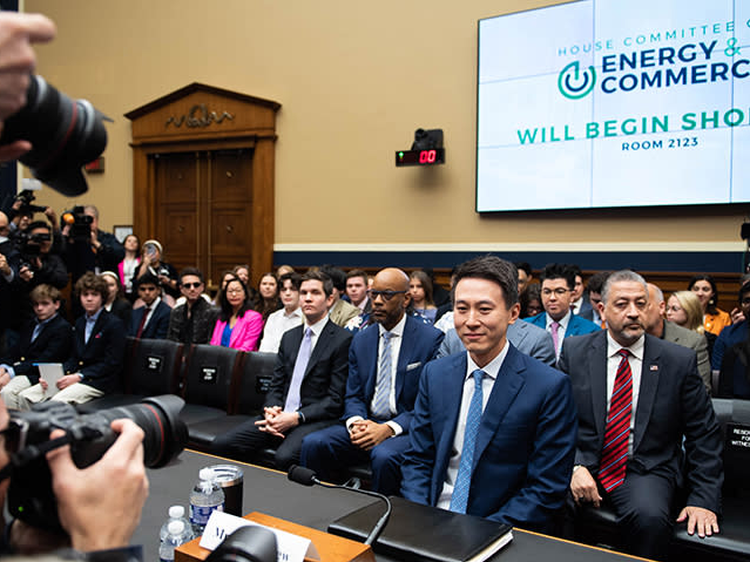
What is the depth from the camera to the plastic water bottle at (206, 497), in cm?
150.8
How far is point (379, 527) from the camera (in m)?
1.41
